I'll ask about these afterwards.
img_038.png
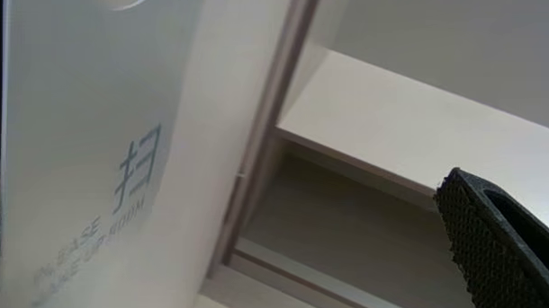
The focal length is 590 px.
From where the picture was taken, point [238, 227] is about 1.28 meters away.
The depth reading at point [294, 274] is 1.36 meters.
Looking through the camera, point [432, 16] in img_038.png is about 1.49 meters away.
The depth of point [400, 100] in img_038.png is 1.46 meters.
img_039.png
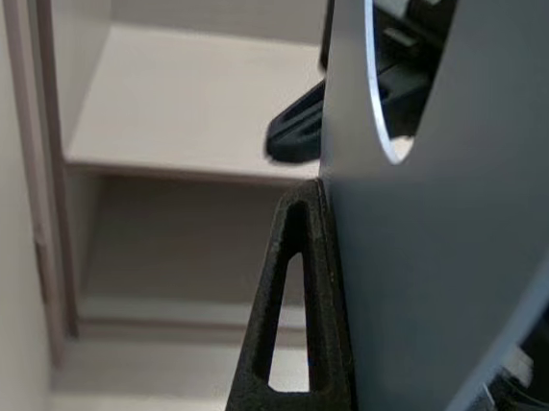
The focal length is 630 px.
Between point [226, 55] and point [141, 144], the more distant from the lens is point [226, 55].
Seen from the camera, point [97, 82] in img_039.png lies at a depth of 1.09 meters.
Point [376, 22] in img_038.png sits 1.53 meters from the camera.
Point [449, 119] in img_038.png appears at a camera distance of 1.44 meters.
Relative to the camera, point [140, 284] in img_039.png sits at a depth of 1.19 meters.
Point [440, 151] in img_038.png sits 1.31 meters from the camera.
